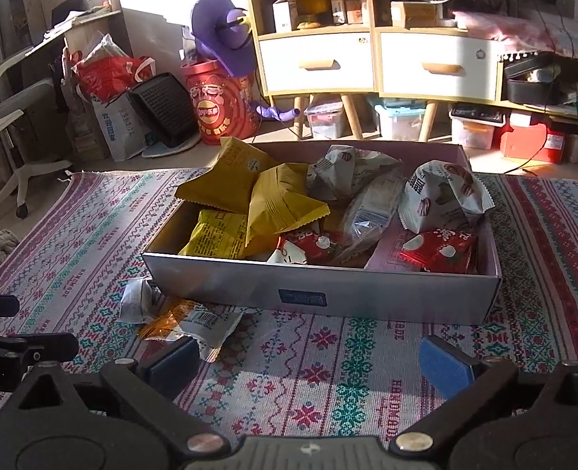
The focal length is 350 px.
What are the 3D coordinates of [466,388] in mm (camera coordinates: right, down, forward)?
(41, 36, 70)

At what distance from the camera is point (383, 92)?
104.1 centimetres

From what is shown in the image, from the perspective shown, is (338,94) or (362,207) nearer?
(362,207)

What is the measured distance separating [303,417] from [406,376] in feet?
0.217

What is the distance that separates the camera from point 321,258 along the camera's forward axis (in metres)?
0.247

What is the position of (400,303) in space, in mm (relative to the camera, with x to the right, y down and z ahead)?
(70, 42, 212)

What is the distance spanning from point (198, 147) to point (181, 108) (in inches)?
8.57

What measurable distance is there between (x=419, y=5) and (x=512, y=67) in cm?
33.7

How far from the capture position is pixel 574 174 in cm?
88.5

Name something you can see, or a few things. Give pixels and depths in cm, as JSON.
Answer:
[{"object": "patterned woven cloth", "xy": [336, 386], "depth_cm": 19.4}, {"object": "shallow grey cardboard box", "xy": [321, 297], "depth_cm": 22.6}]

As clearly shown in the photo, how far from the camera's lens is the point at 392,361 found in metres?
0.201

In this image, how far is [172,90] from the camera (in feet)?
4.653

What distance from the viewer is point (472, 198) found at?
21.9 cm

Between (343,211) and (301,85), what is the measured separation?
3.103 ft

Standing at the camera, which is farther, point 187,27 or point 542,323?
point 187,27

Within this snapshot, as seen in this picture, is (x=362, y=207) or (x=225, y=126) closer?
(x=362, y=207)

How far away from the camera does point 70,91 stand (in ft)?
4.340

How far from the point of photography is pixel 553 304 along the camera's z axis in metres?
0.206
